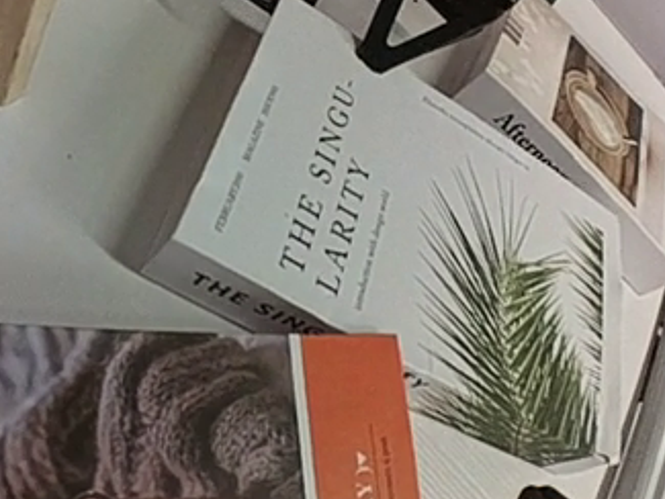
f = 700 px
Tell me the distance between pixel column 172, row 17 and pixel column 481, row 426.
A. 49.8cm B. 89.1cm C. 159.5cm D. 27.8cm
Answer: D
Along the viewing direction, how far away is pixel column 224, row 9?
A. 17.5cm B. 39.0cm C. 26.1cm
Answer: B
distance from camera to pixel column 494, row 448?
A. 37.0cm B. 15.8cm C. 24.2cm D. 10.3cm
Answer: A
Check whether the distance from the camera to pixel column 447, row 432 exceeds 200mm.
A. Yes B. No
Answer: A
